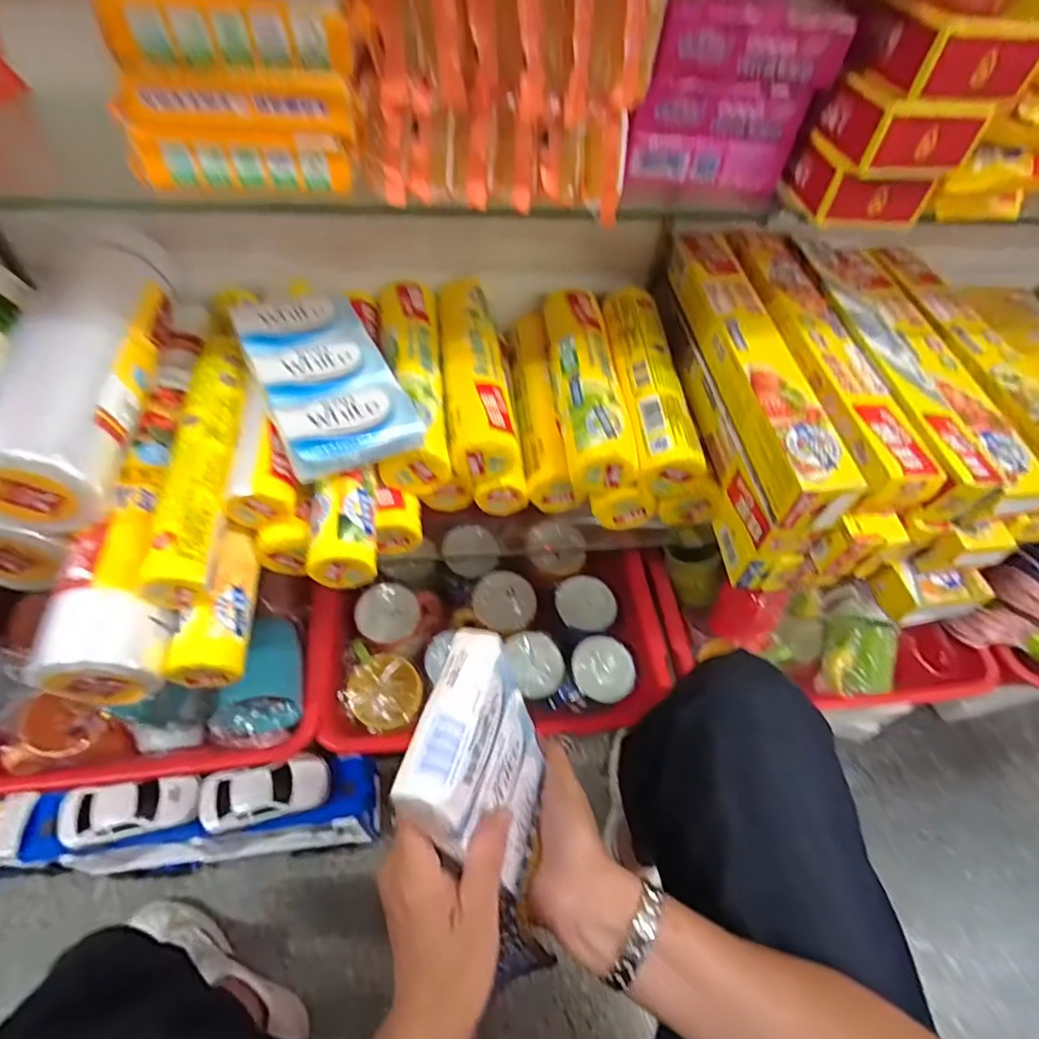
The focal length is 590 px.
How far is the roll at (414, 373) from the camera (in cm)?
52.4
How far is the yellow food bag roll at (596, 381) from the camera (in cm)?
52.9
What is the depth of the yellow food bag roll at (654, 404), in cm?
53.0
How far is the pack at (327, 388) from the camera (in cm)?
44.9
